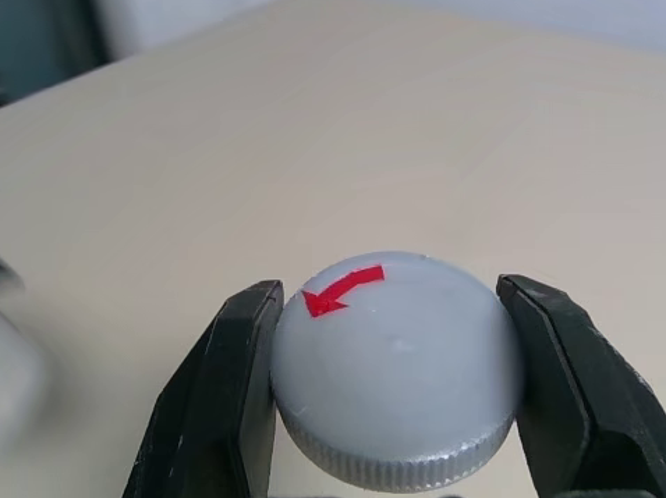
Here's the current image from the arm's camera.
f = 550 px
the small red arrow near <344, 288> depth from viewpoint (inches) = 5
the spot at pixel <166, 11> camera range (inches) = 59
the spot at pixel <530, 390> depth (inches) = 4
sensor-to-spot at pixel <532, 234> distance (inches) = 19
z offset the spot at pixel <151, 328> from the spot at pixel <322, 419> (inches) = 12
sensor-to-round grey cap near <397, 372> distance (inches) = 4
